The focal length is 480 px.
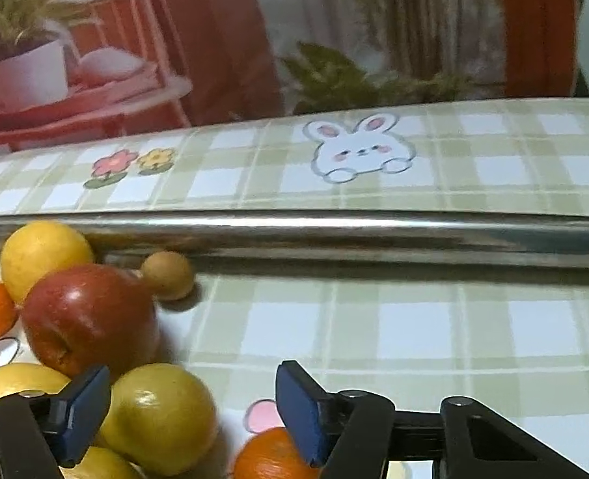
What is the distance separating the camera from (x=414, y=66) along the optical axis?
1.752ft

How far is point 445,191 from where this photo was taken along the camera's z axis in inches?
11.29

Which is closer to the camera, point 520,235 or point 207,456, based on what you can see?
point 207,456

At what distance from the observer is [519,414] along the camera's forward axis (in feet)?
0.589

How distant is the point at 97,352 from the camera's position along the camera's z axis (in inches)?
7.41

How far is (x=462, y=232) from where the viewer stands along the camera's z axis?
22.6 centimetres

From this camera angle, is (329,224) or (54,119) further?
(54,119)

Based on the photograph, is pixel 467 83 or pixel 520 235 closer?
pixel 520 235

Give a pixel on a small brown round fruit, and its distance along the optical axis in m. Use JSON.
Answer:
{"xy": [167, 276], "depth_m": 0.244}

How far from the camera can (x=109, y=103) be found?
0.584 meters

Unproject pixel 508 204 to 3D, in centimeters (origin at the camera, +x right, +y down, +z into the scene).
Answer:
(12.8, -2.1, 27.0)

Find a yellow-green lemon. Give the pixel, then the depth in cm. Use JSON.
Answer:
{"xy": [159, 418], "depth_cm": 16.2}

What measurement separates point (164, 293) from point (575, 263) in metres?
0.212

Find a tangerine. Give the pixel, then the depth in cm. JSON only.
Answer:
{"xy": [270, 466], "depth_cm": 15.4}

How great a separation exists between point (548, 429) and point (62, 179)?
15.32 inches

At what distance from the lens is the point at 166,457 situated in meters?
0.162

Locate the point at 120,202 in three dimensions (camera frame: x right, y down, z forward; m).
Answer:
(-0.124, -0.028, 0.336)

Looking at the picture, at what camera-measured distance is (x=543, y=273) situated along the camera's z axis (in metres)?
0.229

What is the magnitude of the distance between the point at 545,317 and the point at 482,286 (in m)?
0.036

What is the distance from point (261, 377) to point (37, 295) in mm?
108
